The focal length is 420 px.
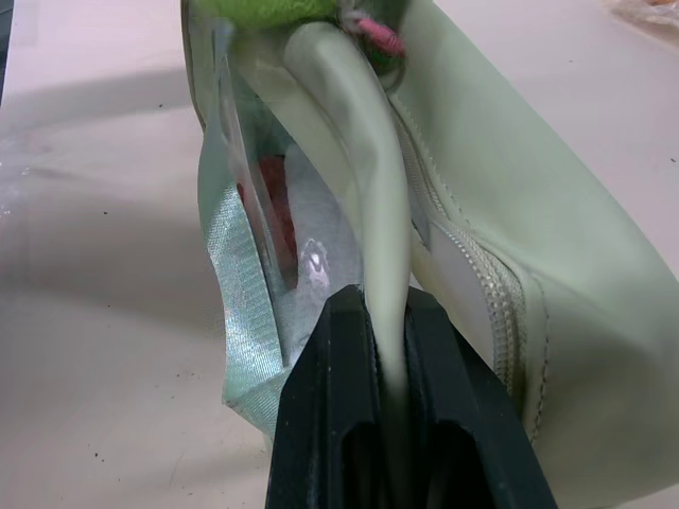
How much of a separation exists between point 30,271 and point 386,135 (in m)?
0.253

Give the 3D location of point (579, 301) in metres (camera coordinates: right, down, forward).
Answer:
(0.045, 0.009, 0.075)

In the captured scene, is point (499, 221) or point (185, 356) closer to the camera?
point (499, 221)

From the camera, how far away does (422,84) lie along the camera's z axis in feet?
0.381

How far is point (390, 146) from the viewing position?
0.087 meters

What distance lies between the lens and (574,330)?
7.5 cm

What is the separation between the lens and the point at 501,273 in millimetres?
79

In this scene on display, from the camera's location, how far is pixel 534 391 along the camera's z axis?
7.6 cm

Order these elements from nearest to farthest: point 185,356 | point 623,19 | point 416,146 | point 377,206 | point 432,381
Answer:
point 432,381 → point 377,206 → point 416,146 → point 185,356 → point 623,19

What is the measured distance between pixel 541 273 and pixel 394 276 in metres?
0.029

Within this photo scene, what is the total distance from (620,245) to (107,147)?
1.100 ft

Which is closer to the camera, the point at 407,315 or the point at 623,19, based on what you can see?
the point at 407,315

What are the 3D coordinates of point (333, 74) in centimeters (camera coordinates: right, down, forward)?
(0.0, -4.2, 9.7)

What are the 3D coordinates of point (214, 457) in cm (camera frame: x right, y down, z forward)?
(-5.2, 8.8, 18.0)

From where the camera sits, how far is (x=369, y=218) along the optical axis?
3.24 inches

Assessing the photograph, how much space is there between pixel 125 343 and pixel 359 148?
7.03 inches

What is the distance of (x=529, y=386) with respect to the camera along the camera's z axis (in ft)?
0.249

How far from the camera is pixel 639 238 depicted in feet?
0.297

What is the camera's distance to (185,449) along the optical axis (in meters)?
0.182

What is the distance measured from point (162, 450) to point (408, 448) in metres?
0.159

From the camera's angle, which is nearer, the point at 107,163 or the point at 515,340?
the point at 515,340

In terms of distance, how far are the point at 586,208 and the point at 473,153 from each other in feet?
0.095

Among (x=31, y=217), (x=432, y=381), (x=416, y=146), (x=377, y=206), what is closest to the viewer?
(x=432, y=381)
